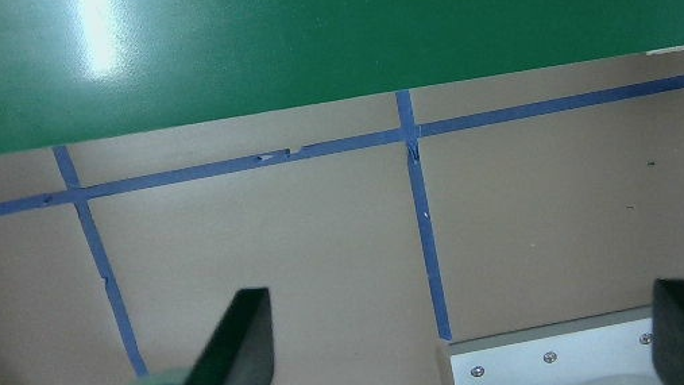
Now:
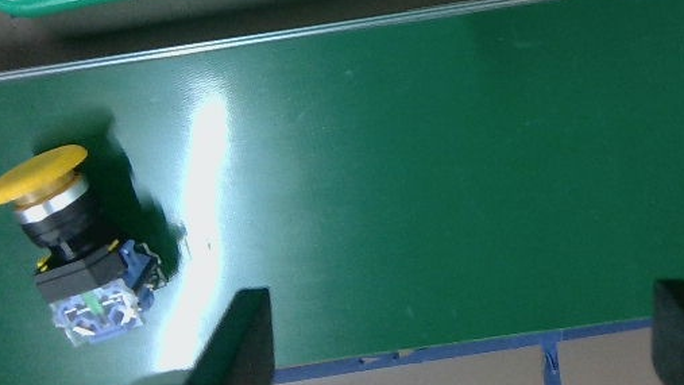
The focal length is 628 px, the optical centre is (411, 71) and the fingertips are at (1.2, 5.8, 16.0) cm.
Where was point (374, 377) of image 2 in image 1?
[270, 172]
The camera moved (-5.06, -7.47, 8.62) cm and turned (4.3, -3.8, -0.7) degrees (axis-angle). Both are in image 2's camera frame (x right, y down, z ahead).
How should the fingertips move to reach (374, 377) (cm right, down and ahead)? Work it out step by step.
Match in image 1: (270, 172)
Lens distortion: small
With the camera's turn undone = (270, 172) rotated by (-4.3, 3.8, 0.7) degrees = (310, 218)
Disparity in y = 218 - 377 = -159 px
Pixels from centre = 218 - 71 = 147 px
Depth = (focal length * move down - pixels from centre * move ahead) / disparity = (628 * (-7.47) - 147 * 8.62) / (-159) = (-4691.16 - 1267.14) / (-159) = -5958.3 / (-159) = 37.5 cm
Right of the camera = (x - centre x) * depth / focal length = (374 - 411) * 37.5 / 628 = -2.2 cm
Down from the camera = (y - centre y) * depth / focal length = (377 - 71) * 37.5 / 628 = 18.3 cm
Offset = (right, down, depth) - fingertips = (-2.2, 18.3, 37.5) - (1.2, 5.8, 16.0) = (-3.4, 12.5, 21.5) cm
Would closing now pinch that exact spot? no
